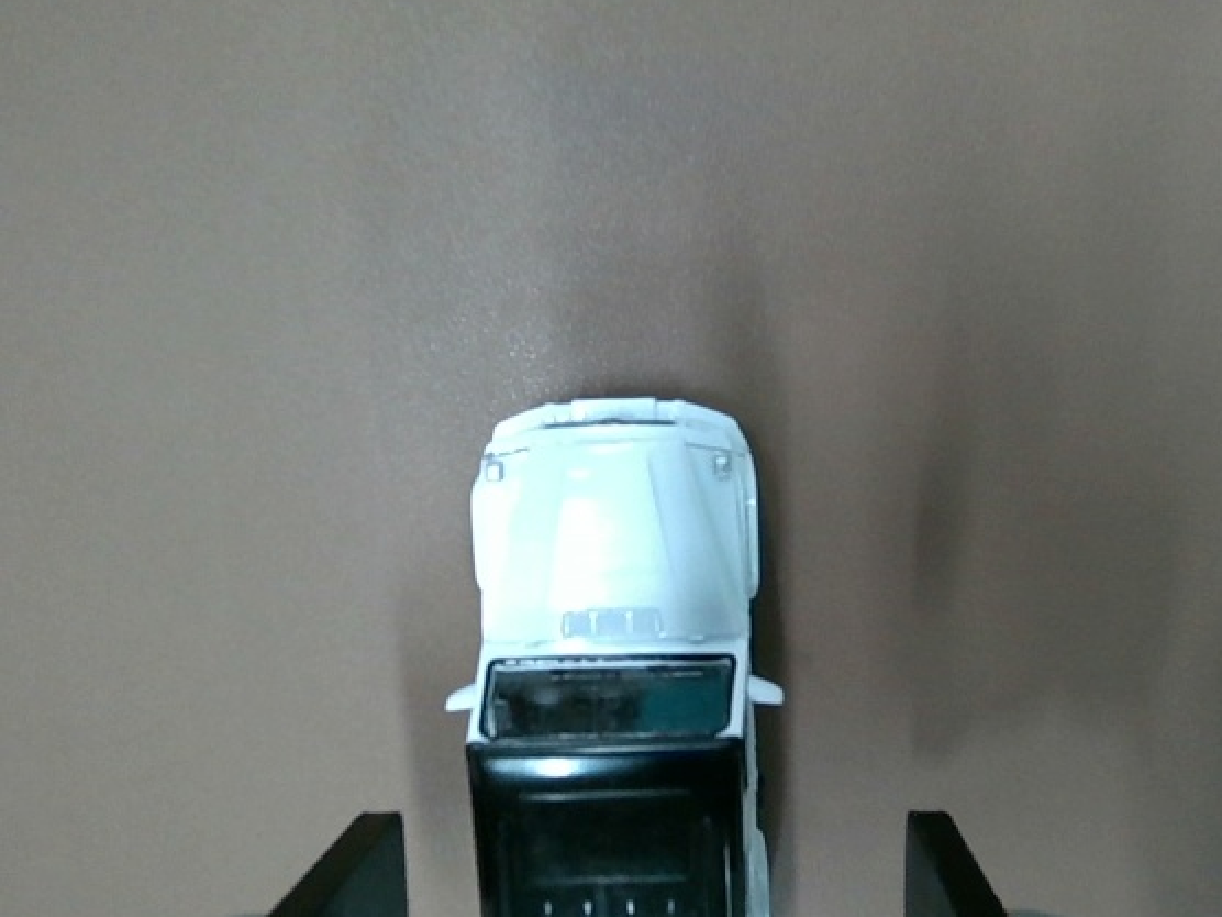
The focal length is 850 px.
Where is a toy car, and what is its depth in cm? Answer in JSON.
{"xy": [612, 695], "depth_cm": 13.6}
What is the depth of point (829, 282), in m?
0.166
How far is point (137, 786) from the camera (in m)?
0.184
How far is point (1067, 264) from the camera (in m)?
0.164
